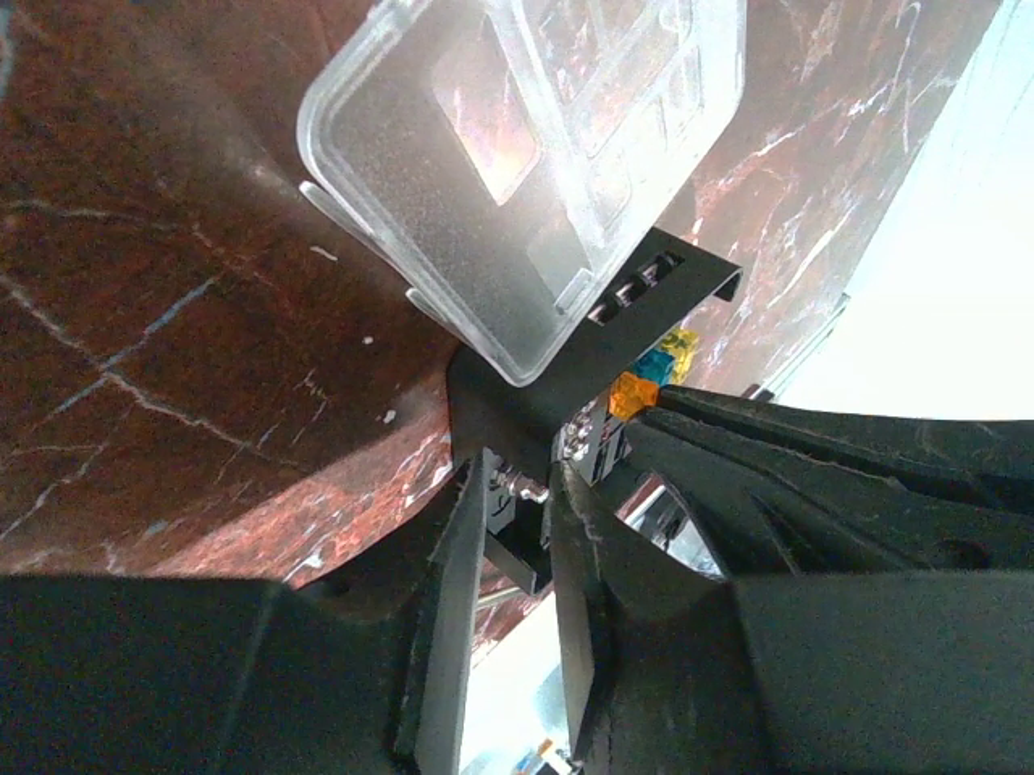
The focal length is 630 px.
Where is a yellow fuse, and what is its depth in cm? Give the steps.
Position in the image: (634, 394)
Edges: (624, 421), (640, 378)
Span in the image = √((640 - 624)² + (421 - 378)²) = 46 px
True span ≈ 1.2 cm
Distance from the camera = focal length · true span / span in the image = 630 · 1.2 / 46 = 16.4 cm
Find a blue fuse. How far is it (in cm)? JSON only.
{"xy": [663, 364], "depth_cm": 17.2}
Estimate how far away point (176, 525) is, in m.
0.111
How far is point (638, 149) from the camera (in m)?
0.122
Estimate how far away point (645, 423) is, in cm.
16.2
